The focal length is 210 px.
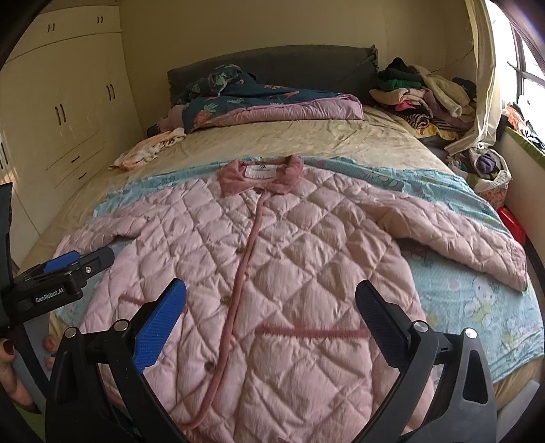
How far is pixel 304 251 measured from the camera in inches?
12.72

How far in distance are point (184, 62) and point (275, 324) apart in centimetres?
264.9

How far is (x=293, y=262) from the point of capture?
30.8 centimetres

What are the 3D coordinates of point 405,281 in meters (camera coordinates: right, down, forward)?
(0.187, 0.081, 0.242)

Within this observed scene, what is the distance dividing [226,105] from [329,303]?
4.398 ft

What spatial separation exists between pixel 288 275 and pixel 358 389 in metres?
0.181

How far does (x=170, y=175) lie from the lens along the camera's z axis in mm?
669

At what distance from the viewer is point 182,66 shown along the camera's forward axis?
67.06 inches

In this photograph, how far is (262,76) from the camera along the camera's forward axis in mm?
1615

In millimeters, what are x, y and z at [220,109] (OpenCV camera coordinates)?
(-329, -747, 1193)

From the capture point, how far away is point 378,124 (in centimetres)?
100.3

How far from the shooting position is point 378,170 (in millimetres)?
538

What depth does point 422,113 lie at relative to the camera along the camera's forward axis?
3.666 feet

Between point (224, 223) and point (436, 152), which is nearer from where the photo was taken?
point (224, 223)

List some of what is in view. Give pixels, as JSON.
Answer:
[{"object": "light-blue printed sheet", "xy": [477, 296]}]

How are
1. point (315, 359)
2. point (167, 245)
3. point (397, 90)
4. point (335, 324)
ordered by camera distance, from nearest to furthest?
point (315, 359) → point (335, 324) → point (167, 245) → point (397, 90)

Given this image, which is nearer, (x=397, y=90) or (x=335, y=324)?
(x=335, y=324)

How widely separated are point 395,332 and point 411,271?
28.9 centimetres
